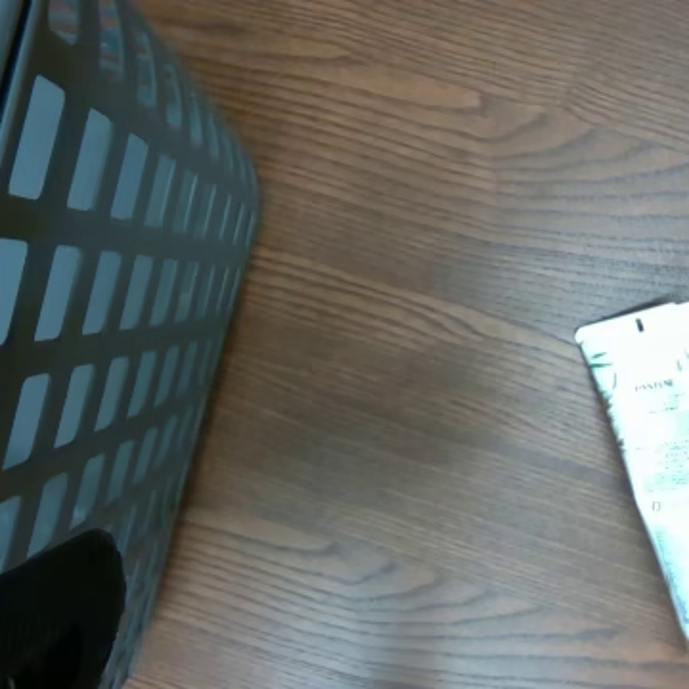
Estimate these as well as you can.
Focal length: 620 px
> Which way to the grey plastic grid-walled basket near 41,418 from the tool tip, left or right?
Left for the grey plastic grid-walled basket near 41,418.
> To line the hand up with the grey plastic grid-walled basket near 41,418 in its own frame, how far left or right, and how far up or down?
It's 11.2 centimetres to the left and 2.3 centimetres down.
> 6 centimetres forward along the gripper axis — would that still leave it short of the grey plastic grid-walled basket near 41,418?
Yes
